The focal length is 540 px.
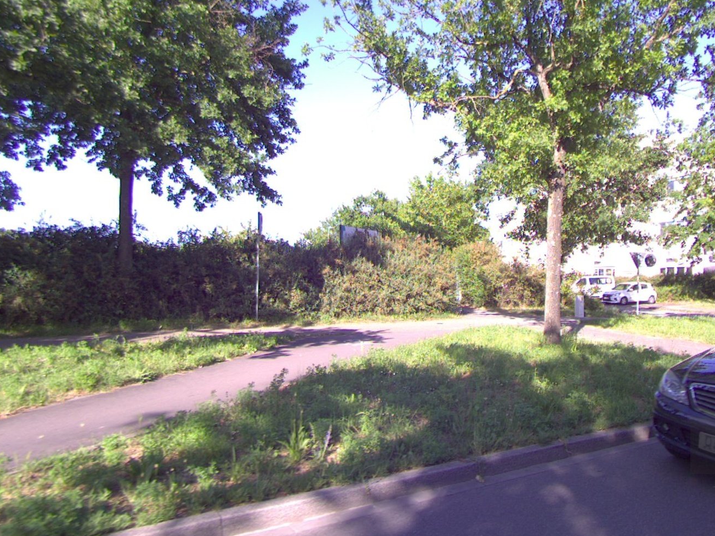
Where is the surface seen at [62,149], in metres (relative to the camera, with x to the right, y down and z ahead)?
(-7.87, -3.04, 14.73)

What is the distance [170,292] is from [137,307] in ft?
4.21

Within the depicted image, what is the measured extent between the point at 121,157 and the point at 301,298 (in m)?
5.93

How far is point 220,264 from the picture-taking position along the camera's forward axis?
15.9 meters

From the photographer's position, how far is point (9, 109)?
710 centimetres

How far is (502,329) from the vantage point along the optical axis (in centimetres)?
1199

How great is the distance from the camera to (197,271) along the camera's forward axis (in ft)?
50.3

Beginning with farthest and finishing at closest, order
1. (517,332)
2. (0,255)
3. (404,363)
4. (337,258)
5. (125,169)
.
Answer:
(337,258), (125,169), (0,255), (517,332), (404,363)

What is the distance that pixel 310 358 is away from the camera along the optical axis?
8.77m

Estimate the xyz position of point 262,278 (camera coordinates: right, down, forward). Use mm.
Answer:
(-2717, 295, 15677)

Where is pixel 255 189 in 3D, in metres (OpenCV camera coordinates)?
(-2.99, -2.23, 16.03)

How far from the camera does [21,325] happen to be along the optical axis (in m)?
12.4

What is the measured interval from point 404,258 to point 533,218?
1049cm

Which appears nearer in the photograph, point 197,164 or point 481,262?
point 197,164

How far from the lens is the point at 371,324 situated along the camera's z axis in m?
14.3

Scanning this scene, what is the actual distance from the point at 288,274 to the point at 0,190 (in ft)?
26.6

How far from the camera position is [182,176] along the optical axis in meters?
17.8

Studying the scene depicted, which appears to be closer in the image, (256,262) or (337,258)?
(256,262)

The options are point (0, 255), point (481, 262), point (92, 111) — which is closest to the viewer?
point (92, 111)

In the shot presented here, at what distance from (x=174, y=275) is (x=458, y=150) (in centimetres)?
851

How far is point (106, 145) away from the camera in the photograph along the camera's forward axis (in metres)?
16.1

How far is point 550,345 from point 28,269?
11.6m

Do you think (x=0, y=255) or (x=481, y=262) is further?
(x=481, y=262)
